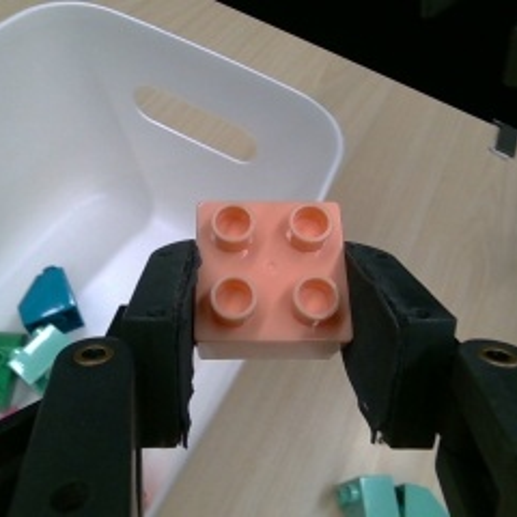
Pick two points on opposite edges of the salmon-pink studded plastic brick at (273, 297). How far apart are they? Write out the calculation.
Real span ≈ 3.0 cm
Opposite edges: (273, 203), (273, 356)
Span in the image = 356 − 203 = 153 px
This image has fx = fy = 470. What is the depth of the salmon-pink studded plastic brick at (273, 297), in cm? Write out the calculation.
Distance = focal length × real span ÷ span in the image = 470 × 3.0 ÷ 153 = 9.2 cm
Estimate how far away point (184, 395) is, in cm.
7.2
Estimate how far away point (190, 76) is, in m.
0.255
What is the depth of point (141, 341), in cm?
6.5
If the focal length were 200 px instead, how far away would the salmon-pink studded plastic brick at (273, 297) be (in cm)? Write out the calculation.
Distance = focal length × real span ÷ span in the image = 200 × 3.0 ÷ 153 = 3.9 cm
